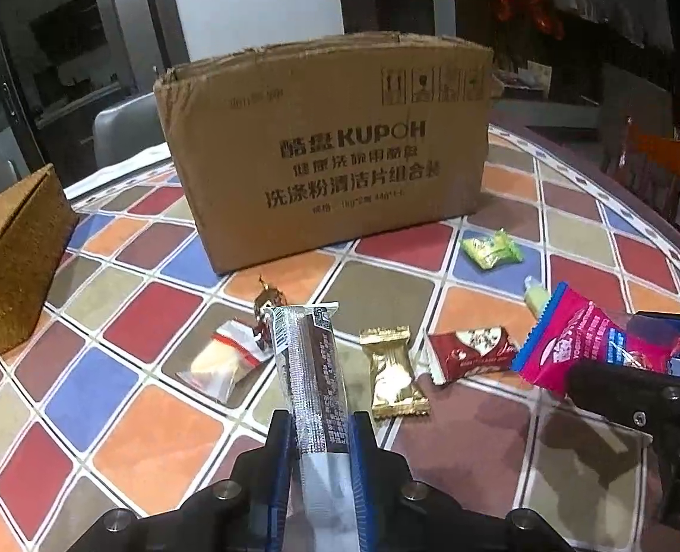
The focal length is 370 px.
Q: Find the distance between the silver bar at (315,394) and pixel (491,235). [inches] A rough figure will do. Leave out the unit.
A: 9
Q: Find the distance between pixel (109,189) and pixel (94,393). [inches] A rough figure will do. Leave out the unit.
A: 16
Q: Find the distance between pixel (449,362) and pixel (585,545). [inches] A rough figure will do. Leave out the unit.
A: 5
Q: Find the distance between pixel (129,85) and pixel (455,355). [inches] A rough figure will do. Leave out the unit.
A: 66
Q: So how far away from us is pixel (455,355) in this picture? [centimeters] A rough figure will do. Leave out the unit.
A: 18
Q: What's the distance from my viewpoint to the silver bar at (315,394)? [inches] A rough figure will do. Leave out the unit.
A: 5
